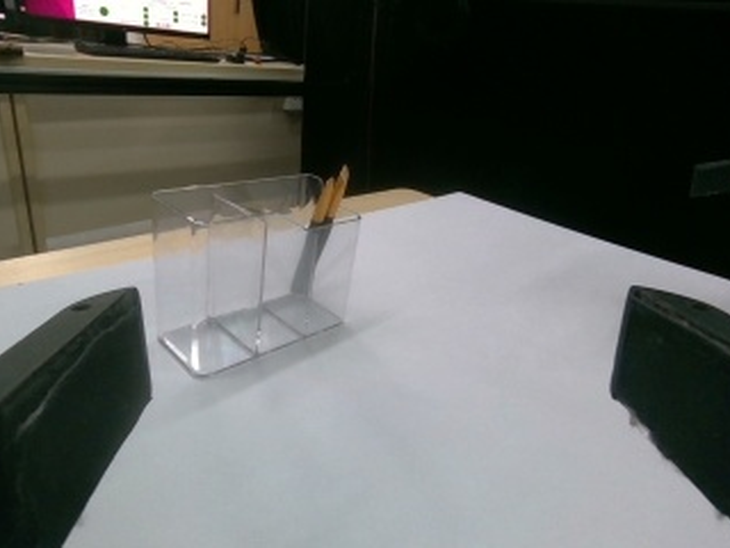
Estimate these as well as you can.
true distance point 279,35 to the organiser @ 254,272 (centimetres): 209.9
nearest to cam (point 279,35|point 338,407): point 338,407
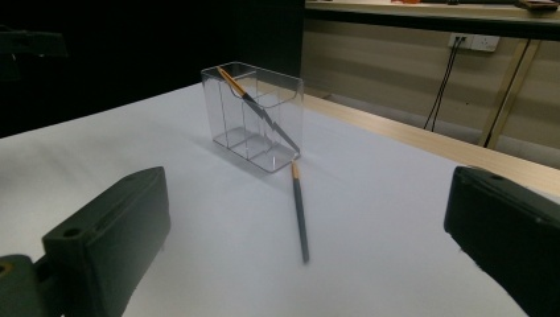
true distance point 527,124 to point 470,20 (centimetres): 61.5
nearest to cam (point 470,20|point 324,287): point 324,287
